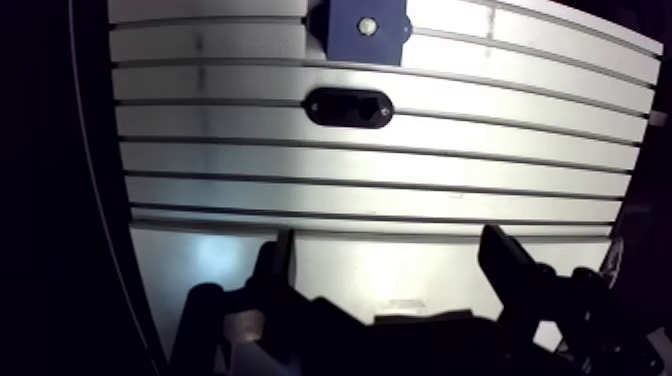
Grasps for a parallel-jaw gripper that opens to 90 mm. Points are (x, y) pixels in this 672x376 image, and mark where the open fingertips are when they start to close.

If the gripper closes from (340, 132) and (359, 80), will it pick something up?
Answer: Yes

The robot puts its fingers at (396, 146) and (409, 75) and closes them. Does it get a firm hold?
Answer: No

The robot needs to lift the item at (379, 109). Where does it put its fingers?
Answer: [[348, 133], [351, 80]]

